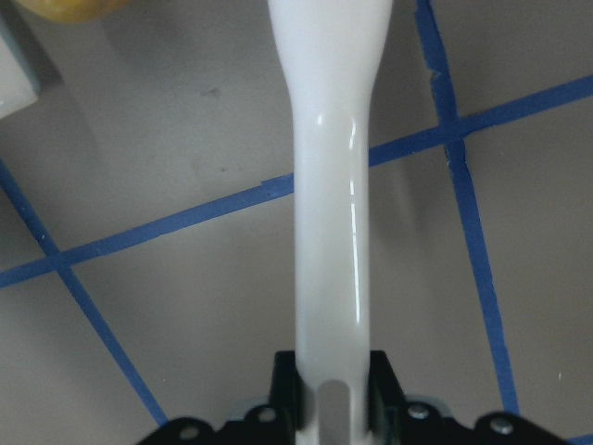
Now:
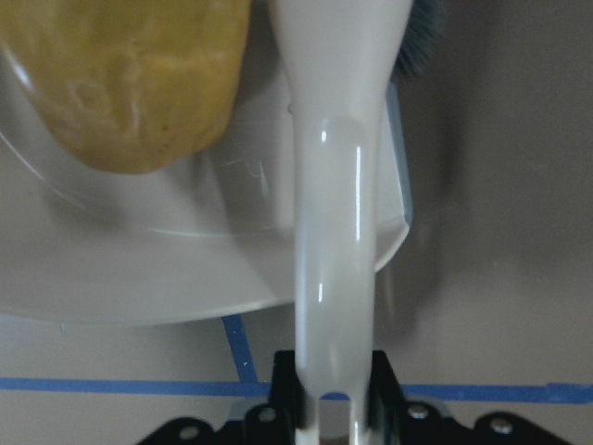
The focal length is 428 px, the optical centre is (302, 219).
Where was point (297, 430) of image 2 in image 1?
moved
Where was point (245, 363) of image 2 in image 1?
[44, 238]
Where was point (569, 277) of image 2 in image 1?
[233, 85]
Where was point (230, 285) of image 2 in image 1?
out of view
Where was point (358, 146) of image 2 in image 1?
moved
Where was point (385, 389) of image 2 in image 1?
on the gripper
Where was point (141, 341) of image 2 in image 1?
out of view
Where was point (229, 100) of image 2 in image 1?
out of view
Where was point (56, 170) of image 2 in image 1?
out of view
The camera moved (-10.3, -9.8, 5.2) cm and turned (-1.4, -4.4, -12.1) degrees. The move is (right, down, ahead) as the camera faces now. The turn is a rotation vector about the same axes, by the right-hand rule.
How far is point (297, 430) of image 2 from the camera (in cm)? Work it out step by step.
In image 1: it moved, so can't triangulate
Depth by eye ≈ 13.6 cm
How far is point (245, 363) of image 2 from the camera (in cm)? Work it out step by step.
In image 1: (44, 238)
Lens distortion: small
Corrected for the turn = (44, 238) rotated by (1.4, 4.4, 12.1) degrees = (89, 178)
Parallax in y = 178 − 363 = -185 px
Pixels from centre = 178 − 219 = -41 px
Depth = (focal length × move down − pixels from centre × move ahead) / parallax = (428 × (-9.8) − (-41) × 5.2) / (-185) = (-4194.4 − (-213.2)) / (-185) = -3981.2 / (-185) = 21.5 cm
